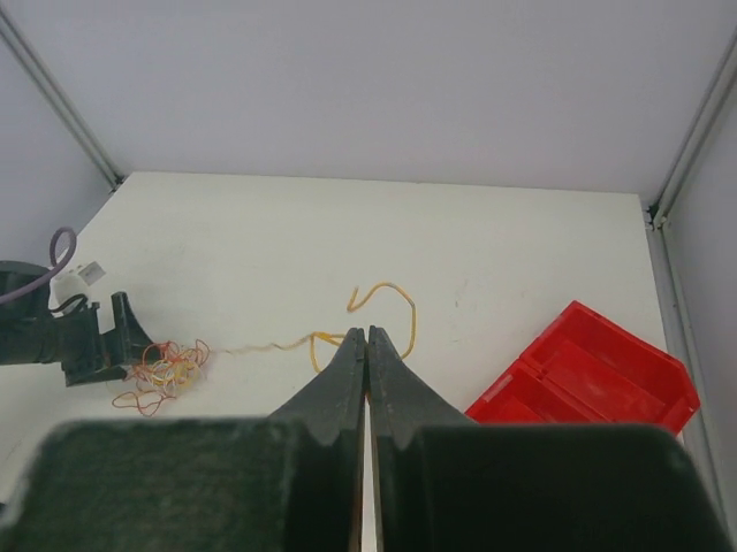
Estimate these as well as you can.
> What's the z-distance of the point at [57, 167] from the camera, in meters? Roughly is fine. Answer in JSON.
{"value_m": 0.97}
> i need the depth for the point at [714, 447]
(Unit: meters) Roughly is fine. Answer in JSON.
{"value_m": 0.56}
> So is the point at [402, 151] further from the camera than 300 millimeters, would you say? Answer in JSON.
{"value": true}
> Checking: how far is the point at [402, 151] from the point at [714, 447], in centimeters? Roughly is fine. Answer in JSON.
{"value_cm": 66}
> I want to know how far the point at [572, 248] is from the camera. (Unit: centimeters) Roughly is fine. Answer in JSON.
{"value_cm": 75}
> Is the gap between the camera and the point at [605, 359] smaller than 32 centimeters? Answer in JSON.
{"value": false}
